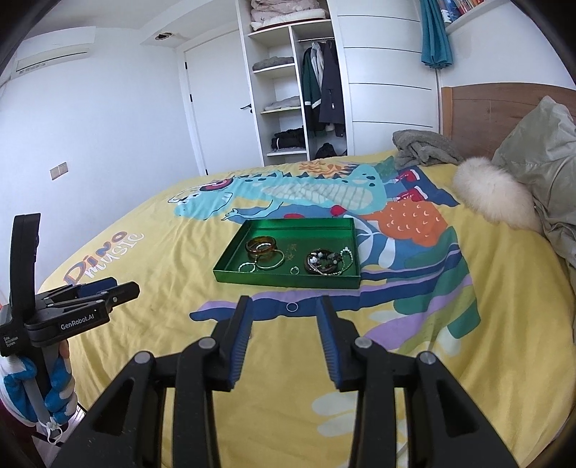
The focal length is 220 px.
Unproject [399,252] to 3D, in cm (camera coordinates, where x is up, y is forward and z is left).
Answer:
(-2.2, 43.7, -25.0)

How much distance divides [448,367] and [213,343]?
31.2cm

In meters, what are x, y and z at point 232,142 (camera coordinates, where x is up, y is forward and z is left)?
(1.154, 2.310, 0.606)

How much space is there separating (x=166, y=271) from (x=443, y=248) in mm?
656

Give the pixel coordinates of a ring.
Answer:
(291, 306)

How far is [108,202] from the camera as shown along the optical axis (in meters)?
1.481

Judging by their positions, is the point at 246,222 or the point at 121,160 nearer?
the point at 246,222

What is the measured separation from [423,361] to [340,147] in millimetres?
2000

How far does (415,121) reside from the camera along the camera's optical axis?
1229mm

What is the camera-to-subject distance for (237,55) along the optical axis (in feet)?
5.521

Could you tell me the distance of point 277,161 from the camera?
192.6 cm

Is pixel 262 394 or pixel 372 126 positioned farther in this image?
pixel 372 126

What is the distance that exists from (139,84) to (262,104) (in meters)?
1.406

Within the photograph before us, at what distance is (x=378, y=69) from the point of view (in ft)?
3.603

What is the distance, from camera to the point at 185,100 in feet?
6.925

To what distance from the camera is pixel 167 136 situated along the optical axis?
6.681 feet

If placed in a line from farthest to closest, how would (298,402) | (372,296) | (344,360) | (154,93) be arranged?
(154,93), (372,296), (298,402), (344,360)

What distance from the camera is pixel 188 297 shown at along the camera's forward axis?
441 millimetres
